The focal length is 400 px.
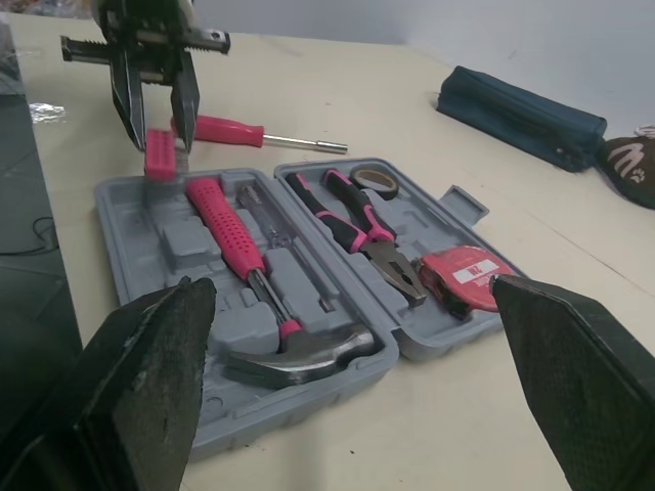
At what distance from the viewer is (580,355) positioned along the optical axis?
2.62 inches

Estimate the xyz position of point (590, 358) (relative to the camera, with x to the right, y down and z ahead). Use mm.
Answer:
(42, 18, 64)

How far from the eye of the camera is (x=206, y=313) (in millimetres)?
96

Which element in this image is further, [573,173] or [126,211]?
[573,173]

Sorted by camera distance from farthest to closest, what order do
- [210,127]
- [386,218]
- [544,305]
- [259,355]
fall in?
[210,127] → [386,218] → [259,355] → [544,305]

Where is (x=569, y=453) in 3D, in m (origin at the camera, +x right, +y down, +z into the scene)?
(0.042, 0.036, 0.070)

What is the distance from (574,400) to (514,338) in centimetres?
2.2

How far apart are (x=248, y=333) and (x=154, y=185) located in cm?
14.2

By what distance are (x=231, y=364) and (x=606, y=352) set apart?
0.161m

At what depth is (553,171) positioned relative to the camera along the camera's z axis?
530 millimetres

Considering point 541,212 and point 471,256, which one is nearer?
point 471,256

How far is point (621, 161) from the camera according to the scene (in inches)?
20.56

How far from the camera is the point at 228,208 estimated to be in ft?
0.901

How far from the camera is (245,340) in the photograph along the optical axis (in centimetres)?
20.0

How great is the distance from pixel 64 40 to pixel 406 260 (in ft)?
0.863

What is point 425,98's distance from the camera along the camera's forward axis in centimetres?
66.2

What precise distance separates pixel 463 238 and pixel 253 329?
0.187m

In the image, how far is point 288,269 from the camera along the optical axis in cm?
24.3

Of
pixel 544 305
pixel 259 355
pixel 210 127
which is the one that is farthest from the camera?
pixel 210 127

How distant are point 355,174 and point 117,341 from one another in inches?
12.40

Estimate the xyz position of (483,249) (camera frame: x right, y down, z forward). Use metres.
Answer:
(0.117, 0.002, 0.303)

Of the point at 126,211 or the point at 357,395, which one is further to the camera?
the point at 126,211

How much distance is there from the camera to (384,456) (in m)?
0.184
